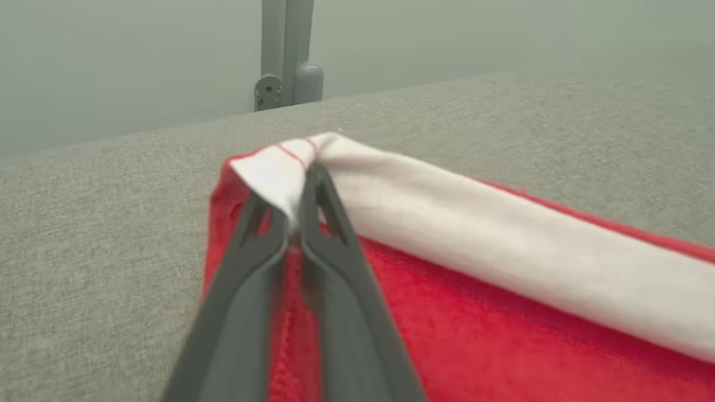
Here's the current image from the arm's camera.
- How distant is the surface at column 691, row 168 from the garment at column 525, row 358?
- The straight-line distance between the garment at column 525, row 358 and the surface at column 691, row 168 is 19.0 cm.
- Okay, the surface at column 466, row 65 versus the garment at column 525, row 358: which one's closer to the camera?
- When the surface at column 466, row 65 and the garment at column 525, row 358 are compared by distance to the camera, the closer is the garment at column 525, row 358.
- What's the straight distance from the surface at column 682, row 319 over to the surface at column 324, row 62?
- The surface at column 682, row 319 and the surface at column 324, row 62 are 47.4 cm apart.
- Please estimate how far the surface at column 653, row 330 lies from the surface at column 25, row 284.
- A string stretched from the surface at column 653, row 330 to the surface at column 25, row 284 would measure 21.2 cm.
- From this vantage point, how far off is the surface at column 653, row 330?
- The surface at column 653, row 330 has a depth from the camera of 16.4 cm.
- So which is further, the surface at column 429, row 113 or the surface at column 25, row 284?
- In this photo, of the surface at column 429, row 113 and the surface at column 25, row 284, the more distant one is the surface at column 429, row 113.
